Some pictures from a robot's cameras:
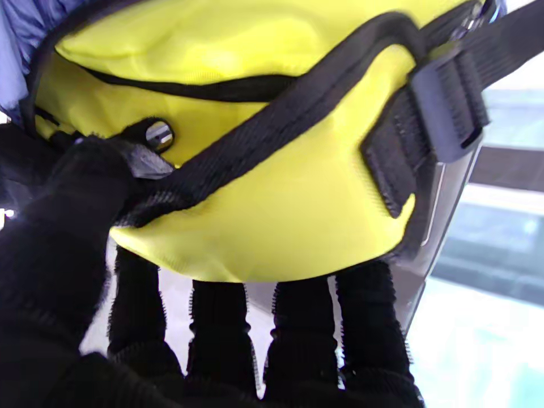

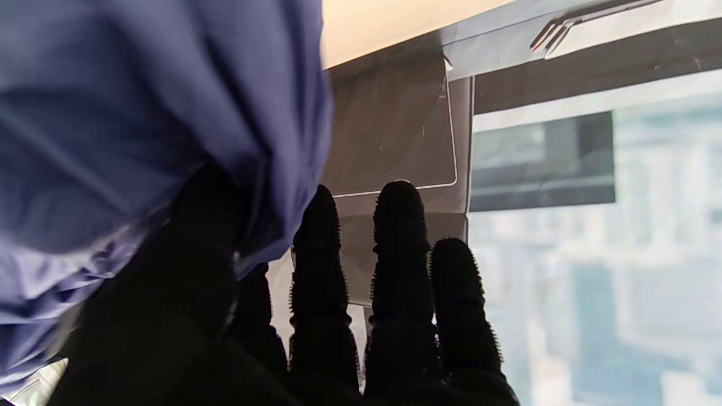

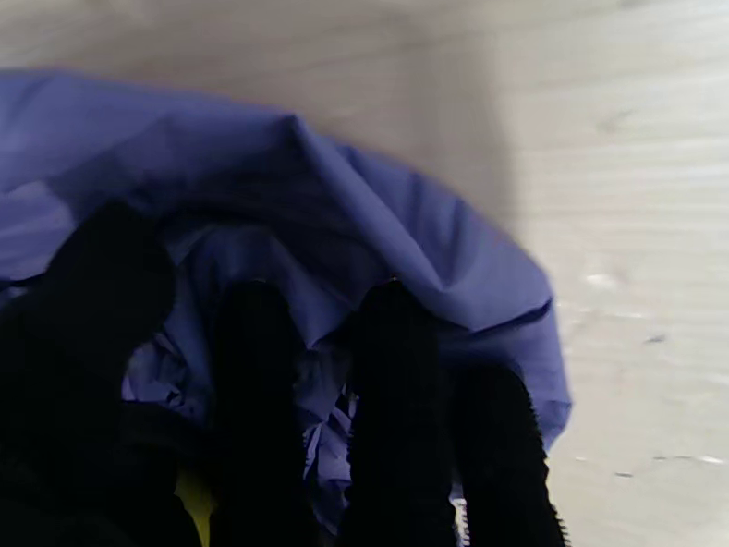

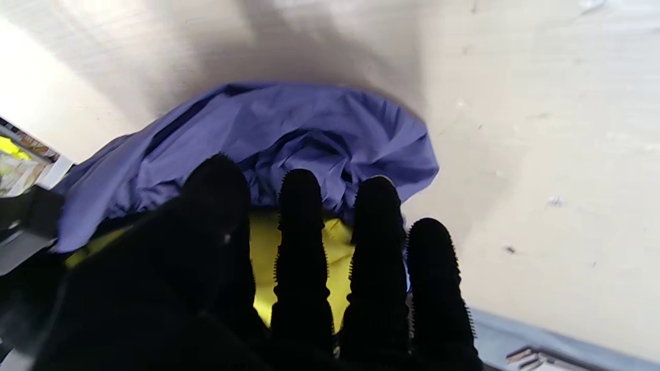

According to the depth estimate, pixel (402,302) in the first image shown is 49 cm from the camera.
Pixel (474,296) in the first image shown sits 45 cm from the camera.
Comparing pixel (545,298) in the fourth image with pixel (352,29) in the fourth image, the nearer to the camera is pixel (352,29) in the fourth image.
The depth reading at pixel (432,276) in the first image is 47 cm.
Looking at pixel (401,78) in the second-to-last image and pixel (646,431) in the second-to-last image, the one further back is pixel (646,431) in the second-to-last image.
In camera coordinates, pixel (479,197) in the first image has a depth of 45 cm.
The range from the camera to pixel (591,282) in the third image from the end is 39 cm.
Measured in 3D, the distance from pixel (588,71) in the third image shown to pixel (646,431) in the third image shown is 9 cm.
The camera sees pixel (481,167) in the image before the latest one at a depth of 10 cm.
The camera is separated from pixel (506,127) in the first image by 44 cm.
